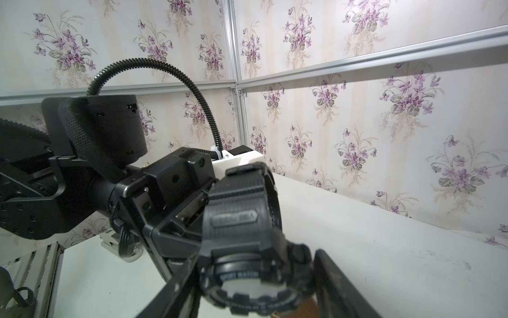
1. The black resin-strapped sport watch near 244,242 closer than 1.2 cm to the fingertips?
no
